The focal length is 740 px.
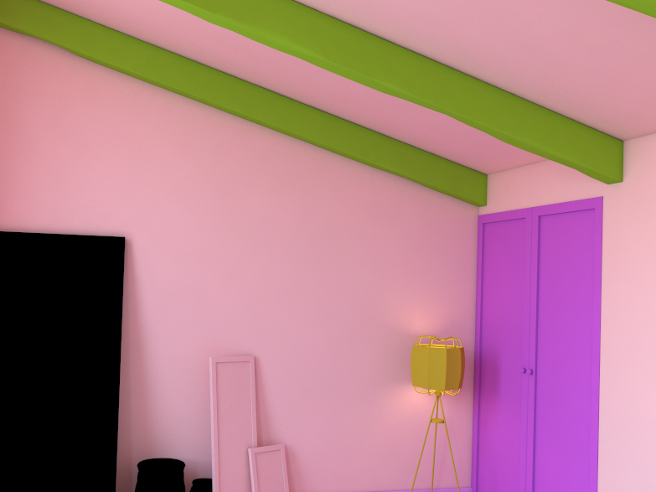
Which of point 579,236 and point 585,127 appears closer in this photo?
point 585,127

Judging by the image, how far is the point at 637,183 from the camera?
5008 mm

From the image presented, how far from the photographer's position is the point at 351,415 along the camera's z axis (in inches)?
253

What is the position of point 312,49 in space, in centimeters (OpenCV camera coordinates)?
(-10, -117, 445)

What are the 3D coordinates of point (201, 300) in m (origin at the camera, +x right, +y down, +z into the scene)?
(-1.03, 0.45, 6.03)

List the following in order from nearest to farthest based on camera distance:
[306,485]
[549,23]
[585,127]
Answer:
[549,23], [585,127], [306,485]

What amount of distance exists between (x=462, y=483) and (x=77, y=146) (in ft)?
14.5

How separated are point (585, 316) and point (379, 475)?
7.51ft

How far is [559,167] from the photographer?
19.0ft

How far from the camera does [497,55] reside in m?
4.41

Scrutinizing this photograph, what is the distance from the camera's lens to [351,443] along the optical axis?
252 inches

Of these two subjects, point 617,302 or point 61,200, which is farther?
point 61,200

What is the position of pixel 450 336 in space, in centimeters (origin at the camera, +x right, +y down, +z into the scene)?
(110, 82, 675)

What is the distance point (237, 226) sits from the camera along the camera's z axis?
20.2 feet

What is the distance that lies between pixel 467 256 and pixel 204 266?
2418 millimetres

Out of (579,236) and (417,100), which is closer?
(417,100)

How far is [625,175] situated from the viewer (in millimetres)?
5117

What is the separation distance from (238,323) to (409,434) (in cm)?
184

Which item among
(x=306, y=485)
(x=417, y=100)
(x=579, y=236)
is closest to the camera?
(x=417, y=100)

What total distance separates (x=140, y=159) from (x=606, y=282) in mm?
3629

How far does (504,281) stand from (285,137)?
2.25 meters

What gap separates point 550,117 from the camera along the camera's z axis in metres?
4.97

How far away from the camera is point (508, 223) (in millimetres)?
6447
